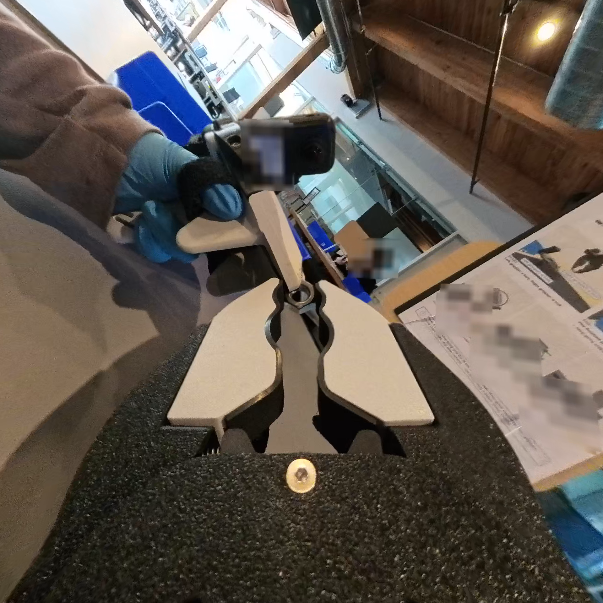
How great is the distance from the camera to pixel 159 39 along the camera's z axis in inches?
163.42

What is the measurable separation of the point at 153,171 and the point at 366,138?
585.8 centimetres

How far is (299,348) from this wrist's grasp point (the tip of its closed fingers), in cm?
30.3

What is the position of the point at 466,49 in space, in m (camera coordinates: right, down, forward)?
(1.918, -2.920, 2.935)

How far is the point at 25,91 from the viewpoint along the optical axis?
0.147 metres

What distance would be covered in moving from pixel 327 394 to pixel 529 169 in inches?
187.44

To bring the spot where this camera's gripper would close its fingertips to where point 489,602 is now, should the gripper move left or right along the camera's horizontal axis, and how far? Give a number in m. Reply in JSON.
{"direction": "right", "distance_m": 0.027}

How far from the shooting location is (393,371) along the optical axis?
0.075 metres

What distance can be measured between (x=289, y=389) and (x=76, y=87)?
320 mm

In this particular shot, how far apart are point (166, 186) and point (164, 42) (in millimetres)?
6742

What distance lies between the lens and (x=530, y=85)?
2.527 metres

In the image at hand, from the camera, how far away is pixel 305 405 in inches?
13.09

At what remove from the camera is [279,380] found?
0.072 metres

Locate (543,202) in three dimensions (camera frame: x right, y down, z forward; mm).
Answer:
(3129, -1285, 3272)

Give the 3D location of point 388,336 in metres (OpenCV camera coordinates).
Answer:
(0.030, 0.012, 0.088)

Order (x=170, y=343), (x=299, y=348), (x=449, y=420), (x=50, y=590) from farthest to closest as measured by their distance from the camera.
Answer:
(x=299, y=348)
(x=170, y=343)
(x=449, y=420)
(x=50, y=590)

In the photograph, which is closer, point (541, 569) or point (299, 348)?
point (541, 569)

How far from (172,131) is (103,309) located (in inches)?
6.94

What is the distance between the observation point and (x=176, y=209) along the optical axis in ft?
0.548

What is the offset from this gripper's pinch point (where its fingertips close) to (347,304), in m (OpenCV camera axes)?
(0.020, 0.011, -0.038)

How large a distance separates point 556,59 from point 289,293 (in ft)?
12.727

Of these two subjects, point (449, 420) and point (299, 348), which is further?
point (299, 348)

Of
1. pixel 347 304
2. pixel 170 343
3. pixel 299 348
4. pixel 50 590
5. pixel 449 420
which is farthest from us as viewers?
pixel 299 348

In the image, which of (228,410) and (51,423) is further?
(51,423)

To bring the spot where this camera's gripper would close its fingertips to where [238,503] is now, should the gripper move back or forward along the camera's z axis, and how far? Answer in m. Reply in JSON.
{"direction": "back", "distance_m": 0.098}

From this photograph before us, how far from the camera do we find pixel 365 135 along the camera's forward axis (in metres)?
4.953

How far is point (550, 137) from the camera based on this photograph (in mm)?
2398
